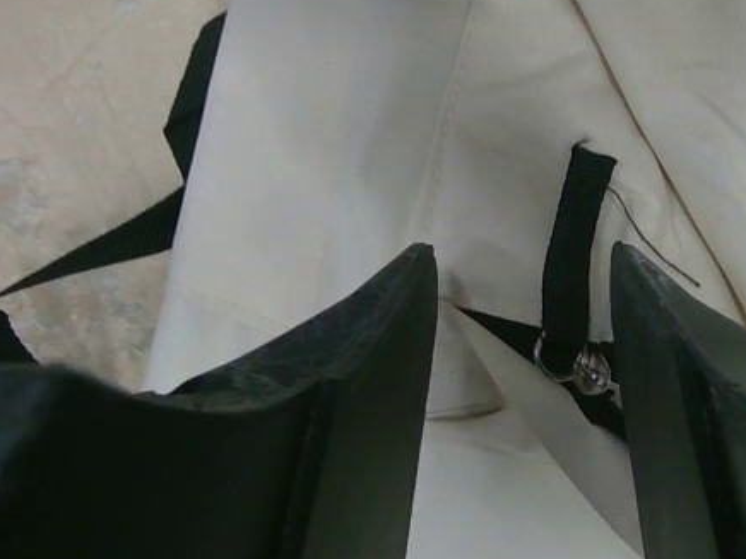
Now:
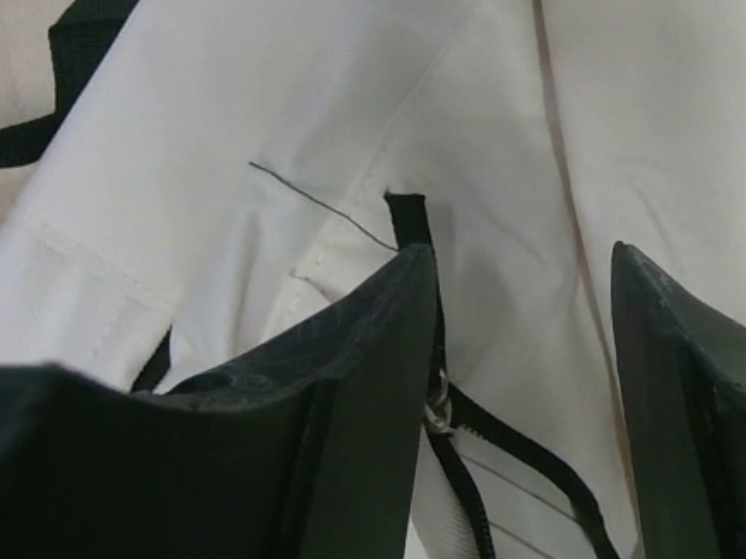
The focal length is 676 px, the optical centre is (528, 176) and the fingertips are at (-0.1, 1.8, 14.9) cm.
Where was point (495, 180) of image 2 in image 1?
[560, 128]
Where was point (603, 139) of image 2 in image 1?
[649, 55]
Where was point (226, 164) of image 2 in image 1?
[314, 195]
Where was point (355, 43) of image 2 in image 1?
[391, 47]
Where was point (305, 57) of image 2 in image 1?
[352, 75]
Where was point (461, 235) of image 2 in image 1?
[544, 191]
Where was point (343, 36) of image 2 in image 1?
[380, 45]
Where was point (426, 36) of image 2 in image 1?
[454, 16]
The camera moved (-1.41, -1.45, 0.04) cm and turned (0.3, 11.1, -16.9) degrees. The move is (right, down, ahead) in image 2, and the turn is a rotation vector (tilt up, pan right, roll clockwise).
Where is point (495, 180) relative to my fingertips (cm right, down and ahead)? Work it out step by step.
Match in image 1: (560, 128)
Lens distortion: small
With the camera's turn undone = (560, 128) rotated by (-0.3, -11.1, 16.9) degrees = (442, 123)
Shift in y = 123 - 180 = -57 px
Pixels from centre = 123 - 176 = -53 px
Depth = (focal length * move down - pixels from centre * move ahead) / shift = (676 * (-1.45) - (-53) * 0.04) / (-57) = (-980.2 - (-2.12)) / (-57) = -978.08 / (-57) = 17.2 cm
Right of the camera = (x - centre x) * depth / focal length = (495 - 528) * 17.2 / 676 = -0.8 cm
Down from the camera = (y - centre y) * depth / focal length = (180 - 176) * 17.2 / 676 = 0.1 cm
From the fingertips = (right, down, depth) - fingertips = (-0.8, 0.1, 17.2) - (-0.1, 1.8, 14.9) = (-0.7, -1.7, 2.3) cm
Between the fingers? no
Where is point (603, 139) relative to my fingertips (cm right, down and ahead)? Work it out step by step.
Match in image 1: (649, 55)
Lens distortion: small
With the camera's turn undone = (649, 55) rotated by (-0.3, -11.1, 16.9) degrees = (547, 82)
Shift in y = 82 - 139 = -57 px
Pixels from centre = 82 - 176 = -94 px
Depth = (focal length * move down - pixels from centre * move ahead) / shift = (676 * (-1.45) - (-94) * 0.04) / (-57) = (-980.2 - (-3.76)) / (-57) = -976.44 / (-57) = 17.1 cm
Right of the camera = (x - centre x) * depth / focal length = (603 - 528) * 17.1 / 676 = 1.9 cm
Down from the camera = (y - centre y) * depth / focal length = (139 - 176) * 17.1 / 676 = -0.9 cm
From the fingertips = (right, down, depth) - fingertips = (1.9, -0.9, 17.1) - (-0.1, 1.8, 14.9) = (2.0, -2.7, 2.2) cm
Between the fingers? no
